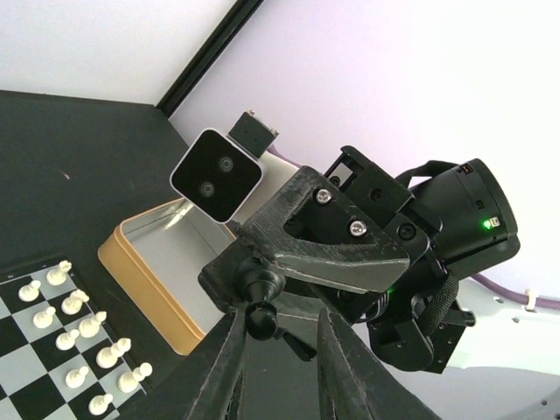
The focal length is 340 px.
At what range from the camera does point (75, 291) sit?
0.333 metres

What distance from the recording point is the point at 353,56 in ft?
2.115

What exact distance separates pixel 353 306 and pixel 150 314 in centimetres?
33.7

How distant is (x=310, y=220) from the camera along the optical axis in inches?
5.97

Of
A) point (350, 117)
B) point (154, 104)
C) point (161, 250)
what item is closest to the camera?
point (161, 250)

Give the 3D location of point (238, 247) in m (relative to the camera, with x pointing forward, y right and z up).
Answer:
(0.124, -0.015, -0.013)

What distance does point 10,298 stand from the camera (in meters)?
0.316

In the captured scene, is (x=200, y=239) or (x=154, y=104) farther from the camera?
(x=154, y=104)

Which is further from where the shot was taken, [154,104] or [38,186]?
[154,104]

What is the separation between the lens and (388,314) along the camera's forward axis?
0.776ft

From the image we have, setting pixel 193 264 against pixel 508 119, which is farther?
pixel 508 119

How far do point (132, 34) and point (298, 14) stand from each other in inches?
12.24

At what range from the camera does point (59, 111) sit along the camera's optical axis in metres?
0.534

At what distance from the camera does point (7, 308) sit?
1.017ft

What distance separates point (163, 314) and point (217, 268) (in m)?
0.343

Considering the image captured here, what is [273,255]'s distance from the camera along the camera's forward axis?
0.094m

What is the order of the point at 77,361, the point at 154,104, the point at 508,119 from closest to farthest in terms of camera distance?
the point at 77,361 → the point at 508,119 → the point at 154,104

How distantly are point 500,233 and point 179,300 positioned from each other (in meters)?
0.397

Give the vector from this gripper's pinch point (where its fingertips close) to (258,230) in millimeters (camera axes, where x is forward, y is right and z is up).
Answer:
(4, -7, 28)

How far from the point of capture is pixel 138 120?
67.4 cm

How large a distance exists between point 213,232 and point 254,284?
19.23 inches

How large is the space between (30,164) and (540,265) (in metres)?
0.813

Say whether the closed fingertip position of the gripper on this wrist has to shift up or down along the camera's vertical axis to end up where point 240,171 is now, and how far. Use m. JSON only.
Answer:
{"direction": "up", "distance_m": 0.056}

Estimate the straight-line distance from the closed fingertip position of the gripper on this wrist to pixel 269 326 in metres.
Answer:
0.007

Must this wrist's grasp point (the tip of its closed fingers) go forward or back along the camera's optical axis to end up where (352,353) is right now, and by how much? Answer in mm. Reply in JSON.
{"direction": "back", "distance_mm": 26}

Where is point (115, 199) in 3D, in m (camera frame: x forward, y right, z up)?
(0.504, -0.245, 0.018)

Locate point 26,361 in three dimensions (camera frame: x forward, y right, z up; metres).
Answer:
(0.295, -0.221, -0.130)
